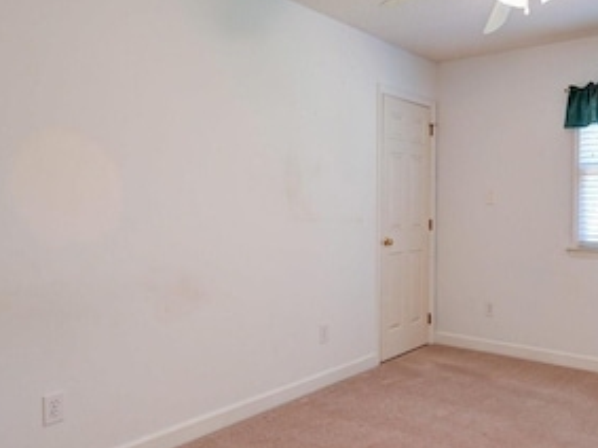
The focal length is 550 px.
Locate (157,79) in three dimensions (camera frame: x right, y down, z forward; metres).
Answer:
(-0.67, -0.72, 2.83)

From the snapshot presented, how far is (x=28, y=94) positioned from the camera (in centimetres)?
242

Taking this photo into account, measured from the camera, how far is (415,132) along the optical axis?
4467mm

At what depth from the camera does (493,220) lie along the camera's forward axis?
14.2 ft

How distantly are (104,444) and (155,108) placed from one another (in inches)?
62.8

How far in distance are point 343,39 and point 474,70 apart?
1.31 m

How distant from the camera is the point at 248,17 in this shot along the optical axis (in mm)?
3216

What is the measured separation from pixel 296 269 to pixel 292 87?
116 centimetres

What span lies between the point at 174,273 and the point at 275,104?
3.89 ft

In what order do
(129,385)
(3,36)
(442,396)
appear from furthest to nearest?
(442,396) → (129,385) → (3,36)

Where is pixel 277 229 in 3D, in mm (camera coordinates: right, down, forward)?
(-95, 27, 3441)

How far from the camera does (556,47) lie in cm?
392

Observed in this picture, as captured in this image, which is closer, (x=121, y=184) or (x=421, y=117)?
(x=121, y=184)

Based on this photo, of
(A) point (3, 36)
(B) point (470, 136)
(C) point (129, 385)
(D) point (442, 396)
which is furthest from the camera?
(B) point (470, 136)

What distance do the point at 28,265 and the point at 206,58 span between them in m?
1.36

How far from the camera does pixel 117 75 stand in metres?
2.68

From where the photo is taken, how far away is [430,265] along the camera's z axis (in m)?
4.68

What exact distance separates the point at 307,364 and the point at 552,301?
1953 millimetres

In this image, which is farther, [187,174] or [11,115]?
[187,174]

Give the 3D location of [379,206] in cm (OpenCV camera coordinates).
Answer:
(65, -14, 412)

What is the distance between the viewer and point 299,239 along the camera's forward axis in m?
3.57

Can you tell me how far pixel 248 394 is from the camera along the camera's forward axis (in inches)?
130

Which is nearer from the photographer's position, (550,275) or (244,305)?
(244,305)
